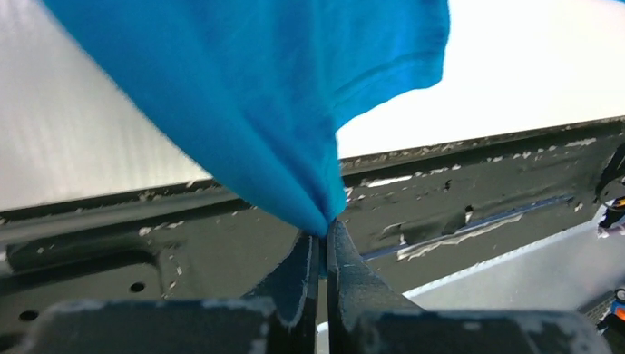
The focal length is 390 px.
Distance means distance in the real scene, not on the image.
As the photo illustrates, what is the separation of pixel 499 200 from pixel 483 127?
8.8 cm

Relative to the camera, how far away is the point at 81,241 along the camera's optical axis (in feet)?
0.539

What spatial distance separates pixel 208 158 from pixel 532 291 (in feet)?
1.579

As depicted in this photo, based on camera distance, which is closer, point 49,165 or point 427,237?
point 49,165

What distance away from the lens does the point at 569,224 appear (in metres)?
0.397

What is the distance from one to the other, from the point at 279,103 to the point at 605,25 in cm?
23.5

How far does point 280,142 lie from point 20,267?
11.4cm

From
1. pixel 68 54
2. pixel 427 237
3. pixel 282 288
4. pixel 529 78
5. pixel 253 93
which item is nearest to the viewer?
pixel 282 288

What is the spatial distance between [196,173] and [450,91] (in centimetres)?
14.2

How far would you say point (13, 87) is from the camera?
12.8cm

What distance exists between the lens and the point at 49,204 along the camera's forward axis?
0.154m

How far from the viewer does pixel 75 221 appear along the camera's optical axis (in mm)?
161

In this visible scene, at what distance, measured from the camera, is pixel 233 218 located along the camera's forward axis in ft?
0.632

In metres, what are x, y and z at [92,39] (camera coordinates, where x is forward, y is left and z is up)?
(0.127, 0.070, 0.044)

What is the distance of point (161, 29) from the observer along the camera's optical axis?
130 mm

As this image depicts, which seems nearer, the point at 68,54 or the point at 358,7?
the point at 68,54

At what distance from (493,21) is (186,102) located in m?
0.161

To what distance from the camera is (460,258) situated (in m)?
0.324

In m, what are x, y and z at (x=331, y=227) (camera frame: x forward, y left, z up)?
(0.131, -0.006, -0.017)

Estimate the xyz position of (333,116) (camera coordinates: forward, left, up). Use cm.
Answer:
(17.9, -1.0, 2.7)

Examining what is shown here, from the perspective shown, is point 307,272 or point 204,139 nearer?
point 307,272

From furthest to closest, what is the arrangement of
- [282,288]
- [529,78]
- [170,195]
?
[529,78], [170,195], [282,288]

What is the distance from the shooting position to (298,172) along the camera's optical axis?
0.513 feet
